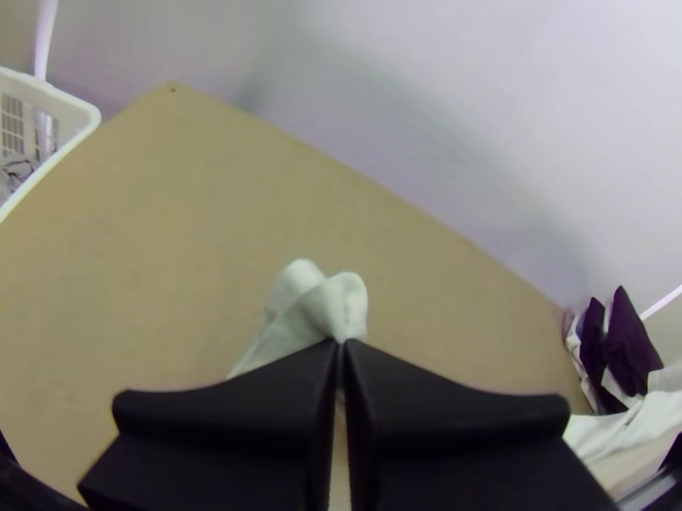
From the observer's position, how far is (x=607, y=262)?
677 millimetres

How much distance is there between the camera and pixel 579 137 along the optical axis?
1.553ft

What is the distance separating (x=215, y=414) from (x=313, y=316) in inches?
3.22

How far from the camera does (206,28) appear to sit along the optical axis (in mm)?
422

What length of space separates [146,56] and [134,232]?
0.428m

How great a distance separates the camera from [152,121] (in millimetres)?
363

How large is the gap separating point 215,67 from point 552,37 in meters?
0.577

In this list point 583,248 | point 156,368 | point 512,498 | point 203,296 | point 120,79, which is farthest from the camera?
point 583,248

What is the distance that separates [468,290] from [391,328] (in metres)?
0.197

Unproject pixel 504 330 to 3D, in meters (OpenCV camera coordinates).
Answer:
(0.272, 0.124, 0.487)

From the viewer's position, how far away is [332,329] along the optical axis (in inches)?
4.55

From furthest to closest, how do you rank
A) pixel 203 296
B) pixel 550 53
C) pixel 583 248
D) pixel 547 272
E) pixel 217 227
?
1. pixel 547 272
2. pixel 583 248
3. pixel 550 53
4. pixel 217 227
5. pixel 203 296

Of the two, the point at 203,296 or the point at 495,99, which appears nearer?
the point at 203,296

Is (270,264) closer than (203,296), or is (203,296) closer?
(203,296)

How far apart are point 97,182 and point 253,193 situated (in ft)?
0.622

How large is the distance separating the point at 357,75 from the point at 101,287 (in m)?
0.474

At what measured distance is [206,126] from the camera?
0.408 m

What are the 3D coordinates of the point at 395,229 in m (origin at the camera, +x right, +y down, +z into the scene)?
(0.082, -0.039, 0.485)

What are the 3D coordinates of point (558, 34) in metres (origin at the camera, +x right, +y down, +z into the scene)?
(0.353, -0.362, 0.350)

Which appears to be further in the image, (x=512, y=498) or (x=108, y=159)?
(x=108, y=159)

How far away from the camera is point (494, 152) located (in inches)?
21.32

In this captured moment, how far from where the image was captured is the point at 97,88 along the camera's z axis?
485mm

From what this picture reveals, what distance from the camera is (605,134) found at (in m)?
0.450
